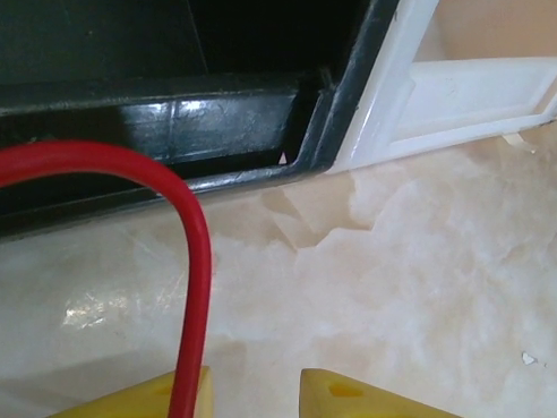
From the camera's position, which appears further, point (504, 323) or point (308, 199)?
point (504, 323)

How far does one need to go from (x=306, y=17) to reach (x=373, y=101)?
24 millimetres

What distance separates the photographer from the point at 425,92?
121 millimetres

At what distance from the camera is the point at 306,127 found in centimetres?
9.9

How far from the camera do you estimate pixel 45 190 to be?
0.243ft

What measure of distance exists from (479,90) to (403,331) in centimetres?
8.5

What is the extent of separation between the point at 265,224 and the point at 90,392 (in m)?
0.067

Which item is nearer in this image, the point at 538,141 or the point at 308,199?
the point at 308,199

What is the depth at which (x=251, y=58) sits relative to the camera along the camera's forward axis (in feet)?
0.380

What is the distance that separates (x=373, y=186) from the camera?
0.546 ft

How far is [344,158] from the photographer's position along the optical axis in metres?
0.114

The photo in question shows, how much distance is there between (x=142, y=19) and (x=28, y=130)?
70mm

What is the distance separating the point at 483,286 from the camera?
19.2 cm

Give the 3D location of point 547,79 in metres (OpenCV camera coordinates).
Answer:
(0.095, -0.046, 0.164)

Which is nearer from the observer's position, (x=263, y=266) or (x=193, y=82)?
(x=193, y=82)

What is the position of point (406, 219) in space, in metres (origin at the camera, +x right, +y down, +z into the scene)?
(0.049, 0.004, 0.173)

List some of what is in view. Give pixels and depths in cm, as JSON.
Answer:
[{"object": "black tray", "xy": [125, 121], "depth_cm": 7.6}, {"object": "bench", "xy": [430, 291], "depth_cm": 17.3}]

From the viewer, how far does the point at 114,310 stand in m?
0.108
